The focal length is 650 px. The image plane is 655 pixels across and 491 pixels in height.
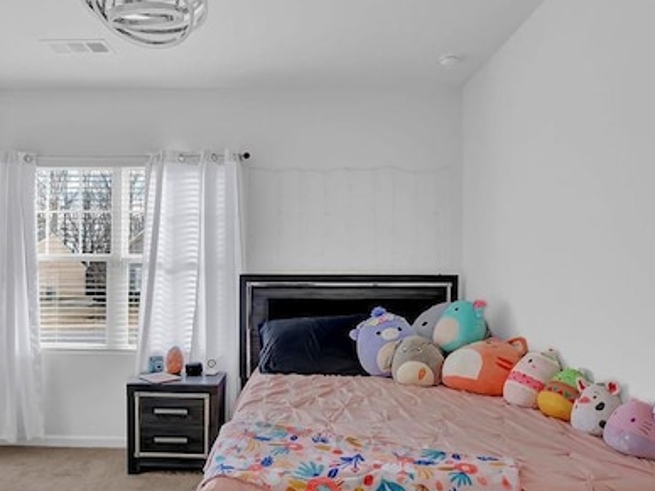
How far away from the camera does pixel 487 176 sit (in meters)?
4.04

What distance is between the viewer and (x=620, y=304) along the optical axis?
2.44 metres

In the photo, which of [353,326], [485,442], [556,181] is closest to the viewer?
[485,442]

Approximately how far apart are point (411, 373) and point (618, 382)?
3.84 feet

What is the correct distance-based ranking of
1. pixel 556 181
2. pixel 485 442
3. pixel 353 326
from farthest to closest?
1. pixel 353 326
2. pixel 556 181
3. pixel 485 442

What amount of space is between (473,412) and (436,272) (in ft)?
6.13

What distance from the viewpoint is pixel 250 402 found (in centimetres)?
300

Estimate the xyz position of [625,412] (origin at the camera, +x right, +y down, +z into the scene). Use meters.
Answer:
(0.97, 0.55, 2.16)

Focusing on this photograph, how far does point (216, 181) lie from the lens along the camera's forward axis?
14.6 ft

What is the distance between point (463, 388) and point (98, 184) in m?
2.91

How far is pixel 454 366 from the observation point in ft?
10.9

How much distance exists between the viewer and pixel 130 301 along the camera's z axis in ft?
15.0

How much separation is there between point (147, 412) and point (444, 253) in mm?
2249

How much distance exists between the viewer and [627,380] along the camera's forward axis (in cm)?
238

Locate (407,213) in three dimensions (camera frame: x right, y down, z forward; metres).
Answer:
(0.55, -0.22, 4.57)

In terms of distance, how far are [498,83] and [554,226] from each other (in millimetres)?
1166

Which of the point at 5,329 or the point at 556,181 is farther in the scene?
the point at 5,329

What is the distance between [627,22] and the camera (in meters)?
2.47

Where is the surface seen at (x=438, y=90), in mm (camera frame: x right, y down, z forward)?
(752, -1061, 4613)

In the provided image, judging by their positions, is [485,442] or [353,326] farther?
[353,326]

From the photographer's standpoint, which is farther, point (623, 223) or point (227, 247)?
point (227, 247)

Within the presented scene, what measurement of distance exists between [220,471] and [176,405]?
220cm

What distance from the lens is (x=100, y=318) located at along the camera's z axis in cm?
456
